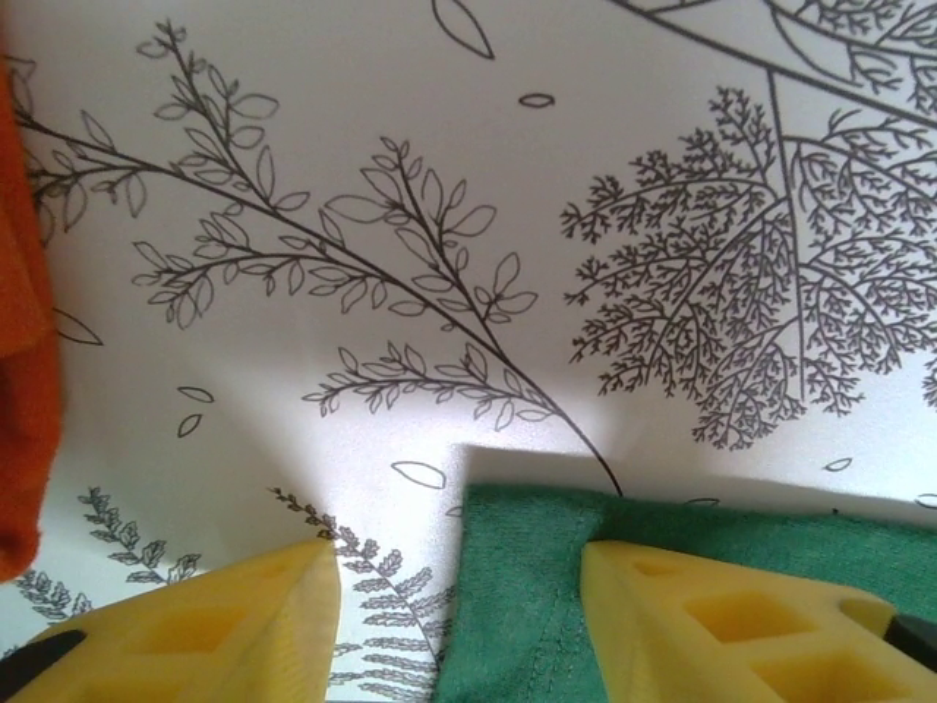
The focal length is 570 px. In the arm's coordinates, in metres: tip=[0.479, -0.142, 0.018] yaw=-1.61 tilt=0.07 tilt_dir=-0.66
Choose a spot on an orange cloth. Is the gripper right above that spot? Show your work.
Orange cloth: pixel (31, 396)
Where the gripper would land: (484, 561)
Gap right in the image ~ -0.058 m
Gap up in the image ~ 0.035 m
Image right, in the arm's axes = (cos(yaw), sin(yaw)) = (cos(-1.61), sin(-1.61)) = (-0.039, -0.999)
Image up, in the arm's axes = (-sin(yaw), cos(yaw)) = (0.999, -0.039)
Move = gap right * image right + gap up * image up = -0.058 * (-0.039, -0.999) + 0.035 * (0.999, -0.039) = (0.037, 0.057) m
Goal = tip + move = (0.479, -0.142) + (0.037, 0.057) = (0.516, -0.085) m
Length of the move = sqrt(0.037**2 + 0.057**2) = 0.068 m
Lined up (within 0.02 m)? 0.068 >= 0.02, so no
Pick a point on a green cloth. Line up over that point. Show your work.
Green cloth: pixel (519, 648)
Where the gripper would land: (484, 561)
Gap right in the image ~ 0.006 m
Gap up in the image ~ -0.019 m
Image right, in the arm's axes = (cos(yaw), sin(yaw)) = (cos(-1.61), sin(-1.61)) = (-0.039, -0.999)
Image up, in the arm's axes = (-sin(yaw), cos(yaw)) = (0.999, -0.039)
Move = gap right * image right + gap up * image up = 0.006 * (-0.039, -0.999) + (-0.019) * (0.999, -0.039) = (-0.019, -0.005) m
Goal = tip + move = (0.479, -0.142) + (-0.019, -0.005) = (0.460, -0.147) m
Length of the move = sqrt((-0.019)**2 + (-0.005)**2) = 0.01965 m
Already lined up (within 0.02 m)? 0.01965 < 0.02, so yes
